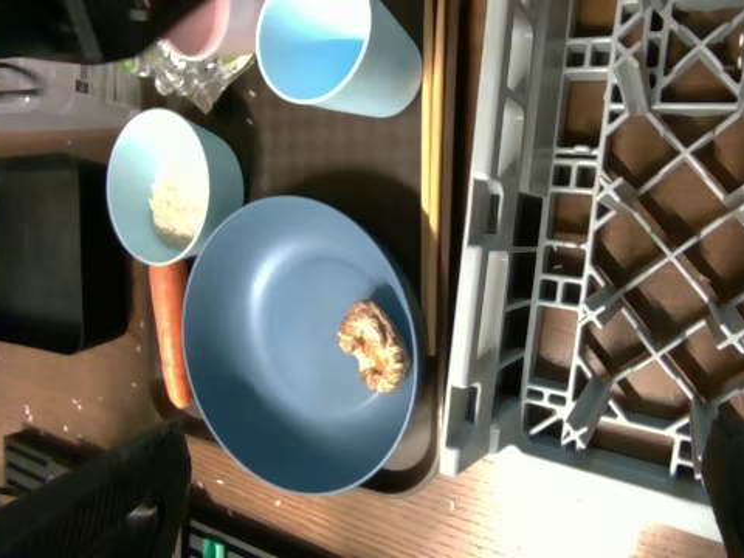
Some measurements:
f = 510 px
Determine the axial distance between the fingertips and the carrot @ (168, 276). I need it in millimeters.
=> about 303 mm
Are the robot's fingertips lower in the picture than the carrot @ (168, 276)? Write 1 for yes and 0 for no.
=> 1
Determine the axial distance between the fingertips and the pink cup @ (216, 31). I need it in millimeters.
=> about 250 mm
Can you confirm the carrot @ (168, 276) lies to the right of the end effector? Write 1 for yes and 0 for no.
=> 0
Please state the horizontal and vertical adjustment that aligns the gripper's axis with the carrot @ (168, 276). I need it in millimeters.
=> left 234 mm; down 101 mm
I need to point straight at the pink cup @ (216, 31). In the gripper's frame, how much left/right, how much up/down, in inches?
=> left 5 in; up 3 in
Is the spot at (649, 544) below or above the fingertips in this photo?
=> below
